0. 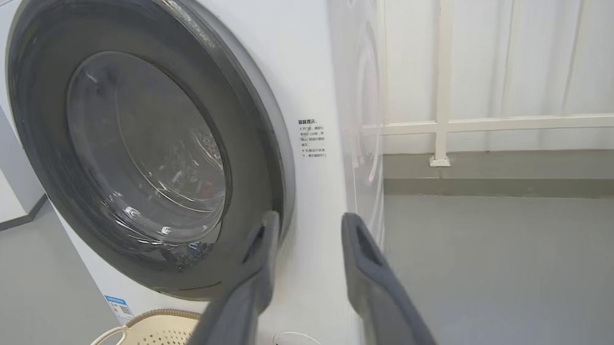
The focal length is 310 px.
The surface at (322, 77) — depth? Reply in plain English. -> I'd estimate 31.2 centimetres.
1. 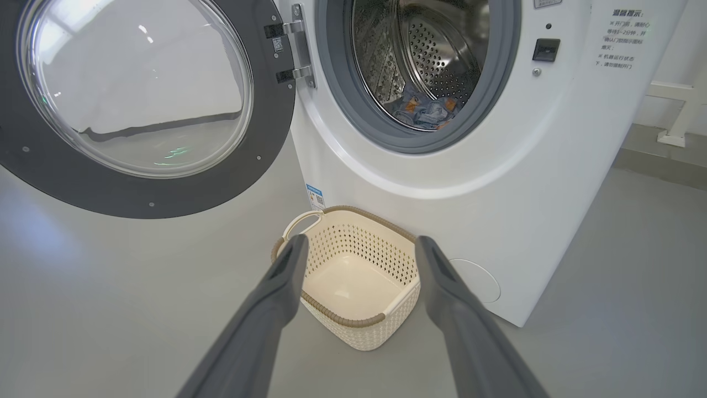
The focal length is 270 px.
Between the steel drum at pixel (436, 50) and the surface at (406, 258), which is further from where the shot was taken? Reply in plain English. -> It would be the steel drum at pixel (436, 50).
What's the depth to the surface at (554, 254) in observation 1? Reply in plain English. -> About 34.4 centimetres.
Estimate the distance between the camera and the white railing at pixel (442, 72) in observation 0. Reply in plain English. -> Its depth is about 88.8 centimetres.
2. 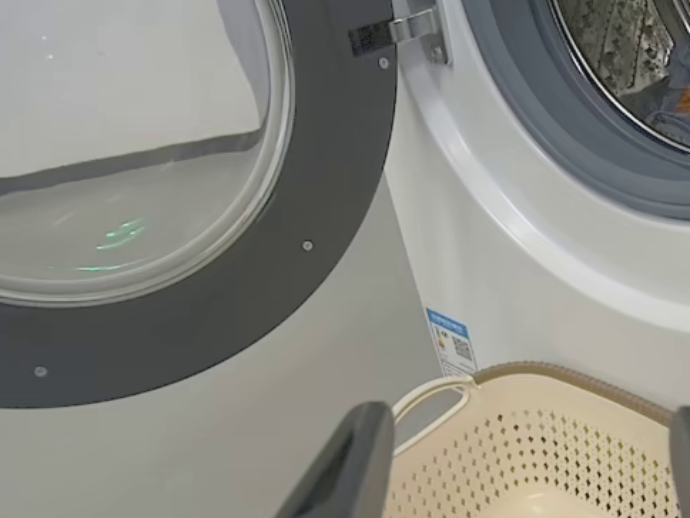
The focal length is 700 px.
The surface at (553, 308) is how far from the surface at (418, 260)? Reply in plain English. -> About 17.5 centimetres apart.
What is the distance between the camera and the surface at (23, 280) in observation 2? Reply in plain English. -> The depth is 48.0 centimetres.
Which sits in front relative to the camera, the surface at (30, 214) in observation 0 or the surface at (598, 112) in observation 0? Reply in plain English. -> The surface at (598, 112) in observation 0 is in front.
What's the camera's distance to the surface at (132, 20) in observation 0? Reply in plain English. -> Close to 31.3 centimetres.
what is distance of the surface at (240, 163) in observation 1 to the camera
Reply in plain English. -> Its depth is about 50.0 centimetres.
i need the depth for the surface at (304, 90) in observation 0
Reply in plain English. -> 32.3 centimetres from the camera.
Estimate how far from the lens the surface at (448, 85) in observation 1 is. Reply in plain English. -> 65.3 centimetres or so.
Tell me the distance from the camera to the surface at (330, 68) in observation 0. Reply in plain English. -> 30.7 centimetres, roughly.
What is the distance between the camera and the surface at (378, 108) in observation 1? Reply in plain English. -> I'd say 54.5 centimetres.
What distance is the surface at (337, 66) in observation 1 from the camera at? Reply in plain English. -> That's 47.8 centimetres.
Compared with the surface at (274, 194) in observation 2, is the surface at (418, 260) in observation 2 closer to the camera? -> No
